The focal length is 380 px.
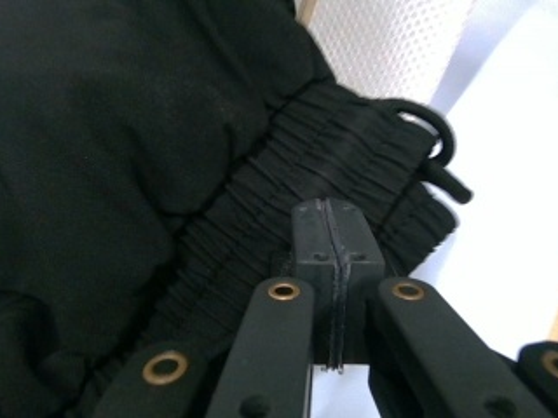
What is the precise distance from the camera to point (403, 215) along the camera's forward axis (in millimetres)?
133

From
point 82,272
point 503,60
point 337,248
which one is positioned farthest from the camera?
point 503,60

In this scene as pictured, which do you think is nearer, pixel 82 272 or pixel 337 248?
pixel 337 248

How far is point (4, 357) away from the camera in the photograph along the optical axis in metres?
0.11

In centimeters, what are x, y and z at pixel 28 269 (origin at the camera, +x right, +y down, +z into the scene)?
(-8.7, 2.1, 13.2)

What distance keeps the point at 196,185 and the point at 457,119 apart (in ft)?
0.48

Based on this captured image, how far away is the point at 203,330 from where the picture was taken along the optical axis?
125 mm

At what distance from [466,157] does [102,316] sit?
17.8 centimetres

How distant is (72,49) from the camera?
0.412ft

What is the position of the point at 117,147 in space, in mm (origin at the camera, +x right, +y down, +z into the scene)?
(-54, -21, 126)

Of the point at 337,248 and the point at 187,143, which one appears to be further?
the point at 187,143

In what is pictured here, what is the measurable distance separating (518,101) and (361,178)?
0.13m

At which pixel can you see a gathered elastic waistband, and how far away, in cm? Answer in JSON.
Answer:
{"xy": [281, 201], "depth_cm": 13.8}

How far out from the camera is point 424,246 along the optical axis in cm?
13.1

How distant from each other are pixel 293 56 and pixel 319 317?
0.361 feet

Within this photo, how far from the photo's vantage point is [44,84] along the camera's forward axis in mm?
119

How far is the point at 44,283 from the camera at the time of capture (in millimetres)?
128

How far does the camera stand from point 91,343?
124 mm
